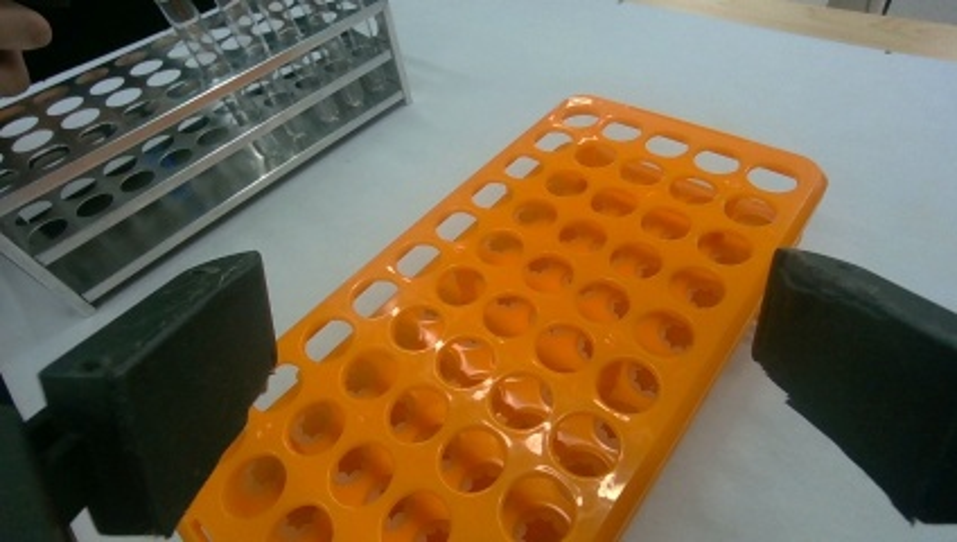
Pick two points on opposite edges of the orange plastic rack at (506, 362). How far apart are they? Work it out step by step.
True span ≈ 12.2 cm
Edges: (362, 269), (668, 453)
Span in pixels = √((668 - 362)² + (453 - 269)²) = 357 px
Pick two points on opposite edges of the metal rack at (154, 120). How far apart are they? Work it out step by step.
True span ≈ 11.5 cm
Edges: (140, 47), (243, 201)
Span in pixels = √((243 - 140)² + (201 - 47)²) = 185 px
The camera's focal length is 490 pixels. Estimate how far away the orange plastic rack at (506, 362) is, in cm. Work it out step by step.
Depth = focal length × true span / span in pixels = 490 × 12.2 / 357 = 16.7 cm
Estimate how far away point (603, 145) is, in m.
0.22
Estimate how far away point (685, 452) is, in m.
0.18
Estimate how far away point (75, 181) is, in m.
0.27
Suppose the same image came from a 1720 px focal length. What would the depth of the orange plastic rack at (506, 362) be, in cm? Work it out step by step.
Depth = focal length × true span / span in pixels = 1720 × 12.2 / 357 = 58.8 cm
